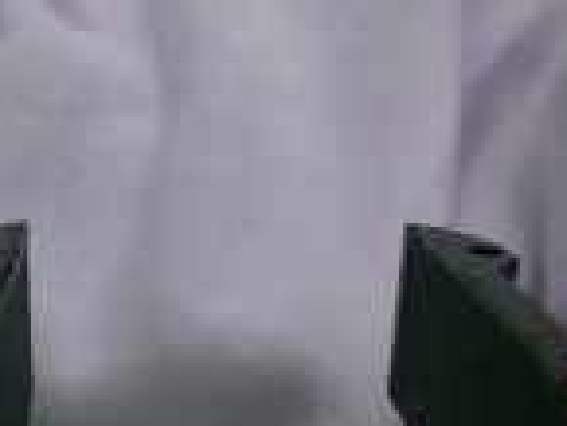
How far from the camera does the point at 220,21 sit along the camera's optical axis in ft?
0.66

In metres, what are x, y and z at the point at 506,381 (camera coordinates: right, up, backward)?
(0.020, -0.016, -0.084)

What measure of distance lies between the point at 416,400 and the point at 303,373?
1.69 inches

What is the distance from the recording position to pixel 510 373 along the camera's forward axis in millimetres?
83

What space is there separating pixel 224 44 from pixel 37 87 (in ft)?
0.15

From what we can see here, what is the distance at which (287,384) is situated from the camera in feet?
0.47

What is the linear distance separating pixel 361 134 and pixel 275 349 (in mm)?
62

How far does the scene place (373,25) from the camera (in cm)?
20.9

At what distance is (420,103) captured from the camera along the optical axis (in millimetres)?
198

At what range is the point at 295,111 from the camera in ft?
0.62

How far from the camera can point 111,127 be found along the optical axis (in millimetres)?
183

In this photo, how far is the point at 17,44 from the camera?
0.19 meters

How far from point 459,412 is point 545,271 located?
0.332 feet

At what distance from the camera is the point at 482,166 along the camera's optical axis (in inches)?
7.90

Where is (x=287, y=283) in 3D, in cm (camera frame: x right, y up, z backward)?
(0.0, -1.3, -16.0)

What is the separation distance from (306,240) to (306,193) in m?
0.01

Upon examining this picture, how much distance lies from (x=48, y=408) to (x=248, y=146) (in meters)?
0.07

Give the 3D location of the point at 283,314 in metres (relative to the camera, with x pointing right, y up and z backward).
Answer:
(-0.001, -0.018, -0.151)
